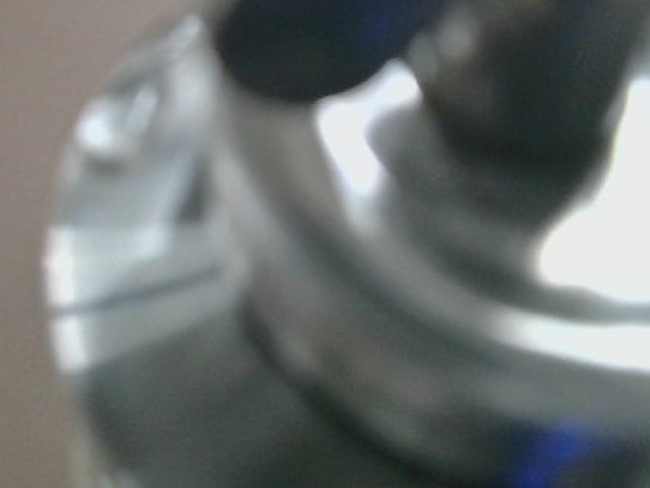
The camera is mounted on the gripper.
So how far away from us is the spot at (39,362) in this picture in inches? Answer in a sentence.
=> I'd estimate 11.4 inches.
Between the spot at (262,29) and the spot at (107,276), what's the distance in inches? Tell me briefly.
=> Around 4.0 inches, point to point.
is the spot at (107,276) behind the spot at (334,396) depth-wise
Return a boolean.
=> true
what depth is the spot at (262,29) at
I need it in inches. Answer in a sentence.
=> It's roughly 7.9 inches from the lens.
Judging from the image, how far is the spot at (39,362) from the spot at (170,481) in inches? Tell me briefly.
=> approx 4.9 inches
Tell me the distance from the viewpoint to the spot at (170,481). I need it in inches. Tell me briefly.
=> Looks like 7.6 inches.
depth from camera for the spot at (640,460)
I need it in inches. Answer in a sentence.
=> It's about 7.6 inches away.
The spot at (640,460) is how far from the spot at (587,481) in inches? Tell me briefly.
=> Roughly 0.7 inches.
